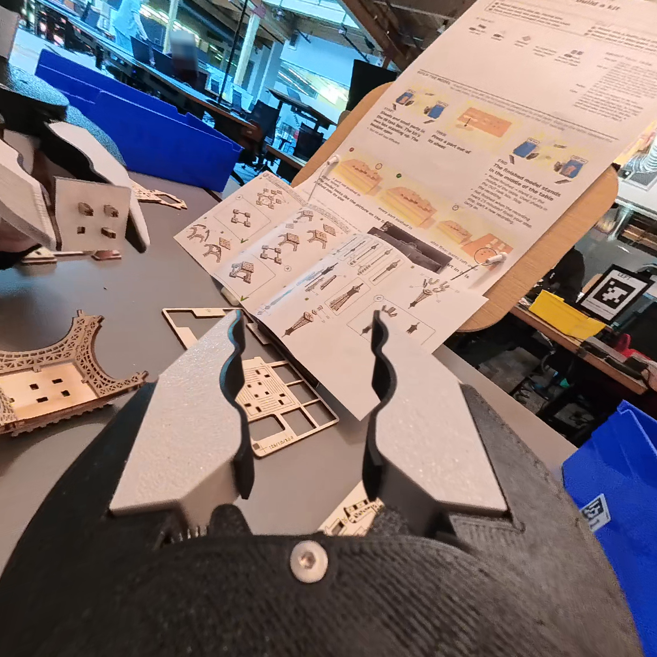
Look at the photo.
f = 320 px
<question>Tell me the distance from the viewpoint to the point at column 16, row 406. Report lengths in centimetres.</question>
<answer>15.6 centimetres</answer>
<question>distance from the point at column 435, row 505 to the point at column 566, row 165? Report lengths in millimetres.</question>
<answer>437 millimetres</answer>
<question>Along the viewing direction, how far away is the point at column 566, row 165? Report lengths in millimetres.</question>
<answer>367 millimetres</answer>
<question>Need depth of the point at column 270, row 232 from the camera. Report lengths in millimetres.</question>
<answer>406 millimetres</answer>
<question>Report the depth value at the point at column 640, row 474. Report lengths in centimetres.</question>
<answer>27.0 centimetres</answer>
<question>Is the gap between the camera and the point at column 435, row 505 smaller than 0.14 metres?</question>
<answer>Yes</answer>
